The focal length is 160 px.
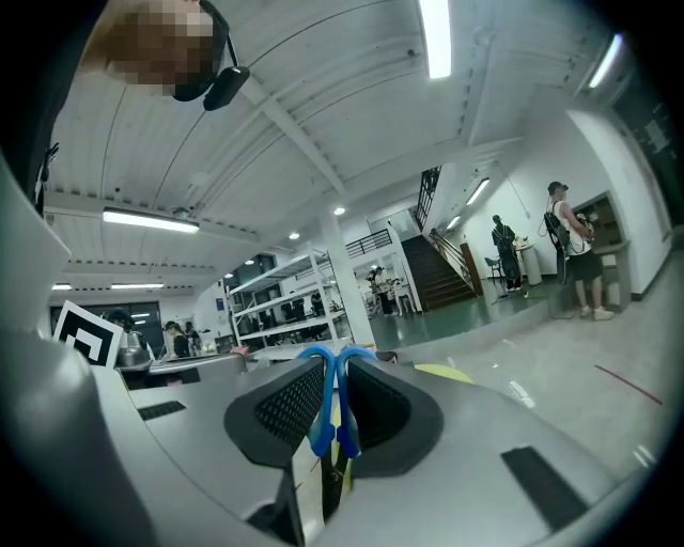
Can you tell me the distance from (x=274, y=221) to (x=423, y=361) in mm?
3219

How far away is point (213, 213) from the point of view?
1862mm

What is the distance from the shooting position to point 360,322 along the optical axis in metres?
2.18

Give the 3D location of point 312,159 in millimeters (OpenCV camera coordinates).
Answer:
(-292, -1266, 1511)

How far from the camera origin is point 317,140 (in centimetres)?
142.3

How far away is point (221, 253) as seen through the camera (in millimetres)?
2964

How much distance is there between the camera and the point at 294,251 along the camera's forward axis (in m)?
5.51

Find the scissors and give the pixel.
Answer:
(326, 412)

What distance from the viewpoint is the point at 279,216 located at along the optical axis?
2.57 m

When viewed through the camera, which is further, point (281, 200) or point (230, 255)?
point (230, 255)

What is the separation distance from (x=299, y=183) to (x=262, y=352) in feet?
9.43

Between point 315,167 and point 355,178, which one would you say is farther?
point 355,178

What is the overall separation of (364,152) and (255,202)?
163.2 centimetres

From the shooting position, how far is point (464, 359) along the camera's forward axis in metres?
1.52

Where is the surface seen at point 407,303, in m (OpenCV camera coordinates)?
(1.801, 0.731, 4.039)

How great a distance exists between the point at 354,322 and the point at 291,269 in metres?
1.20

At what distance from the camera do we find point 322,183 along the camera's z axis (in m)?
2.12

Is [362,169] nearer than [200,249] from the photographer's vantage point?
Yes
